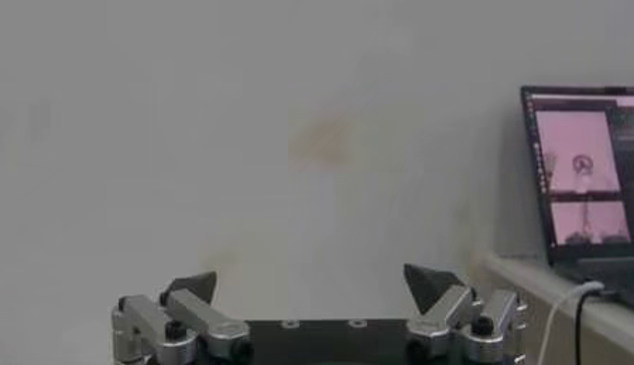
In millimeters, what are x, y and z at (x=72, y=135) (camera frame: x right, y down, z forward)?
(-326, -63, 599)

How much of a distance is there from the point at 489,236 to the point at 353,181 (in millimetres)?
233

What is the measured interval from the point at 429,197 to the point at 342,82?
0.21 metres

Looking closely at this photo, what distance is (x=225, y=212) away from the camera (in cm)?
64.9

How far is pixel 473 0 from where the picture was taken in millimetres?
677

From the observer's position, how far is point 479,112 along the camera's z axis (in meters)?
0.70

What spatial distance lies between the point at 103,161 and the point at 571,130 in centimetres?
66.0

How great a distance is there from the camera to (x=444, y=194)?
0.71 m

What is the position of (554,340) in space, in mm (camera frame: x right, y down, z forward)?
(297, 197, 601)

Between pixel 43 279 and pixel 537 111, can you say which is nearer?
pixel 43 279

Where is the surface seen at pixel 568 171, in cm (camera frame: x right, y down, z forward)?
(35.2, -1.5, 66.9)

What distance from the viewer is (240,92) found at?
2.072 ft

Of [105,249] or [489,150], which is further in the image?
[489,150]

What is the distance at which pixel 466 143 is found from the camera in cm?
70.3

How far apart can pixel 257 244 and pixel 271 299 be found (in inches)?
3.33

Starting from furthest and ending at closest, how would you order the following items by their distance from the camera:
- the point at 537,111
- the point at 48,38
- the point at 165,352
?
the point at 537,111
the point at 48,38
the point at 165,352

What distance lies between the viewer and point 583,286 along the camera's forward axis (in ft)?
1.76

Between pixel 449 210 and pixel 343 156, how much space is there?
184 mm

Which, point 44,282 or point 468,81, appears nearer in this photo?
point 44,282

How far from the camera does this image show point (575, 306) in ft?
1.71

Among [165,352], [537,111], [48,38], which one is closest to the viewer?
[165,352]

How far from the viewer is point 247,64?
2.062 ft
